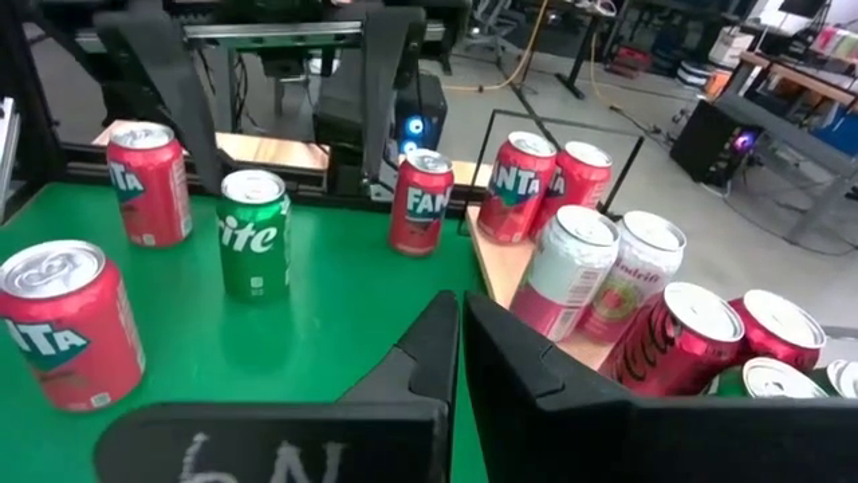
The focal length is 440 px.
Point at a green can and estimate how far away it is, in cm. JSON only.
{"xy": [255, 205], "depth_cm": 37.1}
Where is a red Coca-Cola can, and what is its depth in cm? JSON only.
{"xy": [677, 346], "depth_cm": 28.8}
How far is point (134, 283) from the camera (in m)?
0.428
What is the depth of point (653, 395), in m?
0.313
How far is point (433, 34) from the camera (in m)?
0.225
